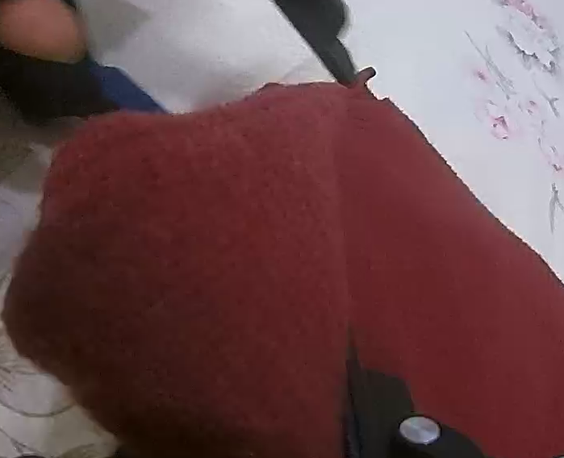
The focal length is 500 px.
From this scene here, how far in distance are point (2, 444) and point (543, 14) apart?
0.76 meters

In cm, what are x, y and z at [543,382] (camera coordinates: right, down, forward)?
(13.4, 8.0, 22.1)

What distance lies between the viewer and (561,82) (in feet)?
1.63

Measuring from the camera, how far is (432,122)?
1.028 ft

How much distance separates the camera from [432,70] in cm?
35.6

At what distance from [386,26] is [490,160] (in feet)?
0.42

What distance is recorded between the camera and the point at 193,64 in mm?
212

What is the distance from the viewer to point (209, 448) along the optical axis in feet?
0.22

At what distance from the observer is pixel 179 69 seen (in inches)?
8.10

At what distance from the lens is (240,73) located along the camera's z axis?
0.23 metres

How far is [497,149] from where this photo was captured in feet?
1.13

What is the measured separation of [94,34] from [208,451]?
0.594 ft

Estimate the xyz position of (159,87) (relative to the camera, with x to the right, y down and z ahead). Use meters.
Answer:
(-0.051, -0.058, 0.194)

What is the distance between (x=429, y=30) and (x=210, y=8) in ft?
0.76

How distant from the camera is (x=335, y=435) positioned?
0.256 feet

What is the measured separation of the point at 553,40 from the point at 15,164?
2.150 feet

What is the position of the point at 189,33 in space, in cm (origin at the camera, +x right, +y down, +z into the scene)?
(-4.5, -9.4, 22.2)

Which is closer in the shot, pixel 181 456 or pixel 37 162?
pixel 181 456

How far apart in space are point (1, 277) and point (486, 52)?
45.9cm
